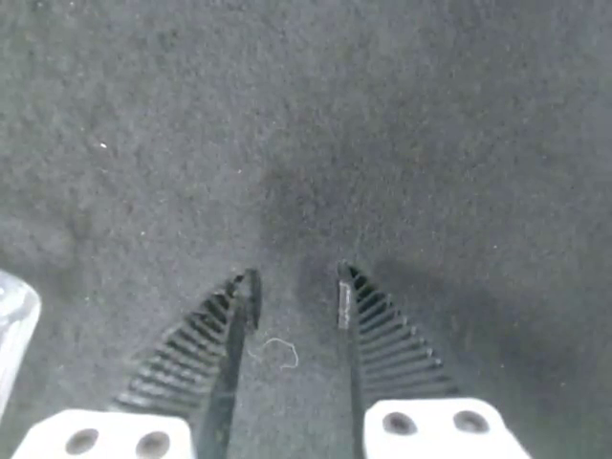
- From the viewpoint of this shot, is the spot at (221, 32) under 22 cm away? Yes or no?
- Yes
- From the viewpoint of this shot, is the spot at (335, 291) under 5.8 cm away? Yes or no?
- No
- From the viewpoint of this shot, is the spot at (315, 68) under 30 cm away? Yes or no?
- Yes
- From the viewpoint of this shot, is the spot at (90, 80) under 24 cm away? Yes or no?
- Yes
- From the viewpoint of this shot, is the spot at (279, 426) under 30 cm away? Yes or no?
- Yes
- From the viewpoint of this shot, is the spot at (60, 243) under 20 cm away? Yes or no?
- Yes
